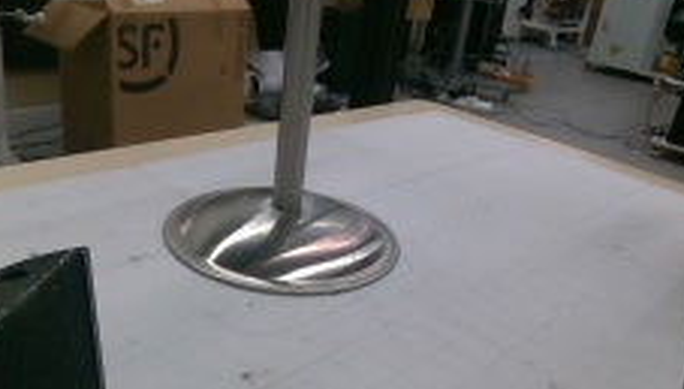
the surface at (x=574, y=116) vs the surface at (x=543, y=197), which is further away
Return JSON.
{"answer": "surface at (x=574, y=116)"}
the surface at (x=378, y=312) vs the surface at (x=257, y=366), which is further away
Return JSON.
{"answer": "surface at (x=378, y=312)"}
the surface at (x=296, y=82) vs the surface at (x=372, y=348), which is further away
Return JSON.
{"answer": "surface at (x=296, y=82)"}
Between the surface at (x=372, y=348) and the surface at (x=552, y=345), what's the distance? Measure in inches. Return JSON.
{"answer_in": 4.0}
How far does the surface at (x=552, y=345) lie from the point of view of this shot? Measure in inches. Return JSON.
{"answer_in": 13.6}
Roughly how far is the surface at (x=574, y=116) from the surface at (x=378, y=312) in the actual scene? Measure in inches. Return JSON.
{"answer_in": 143.1}
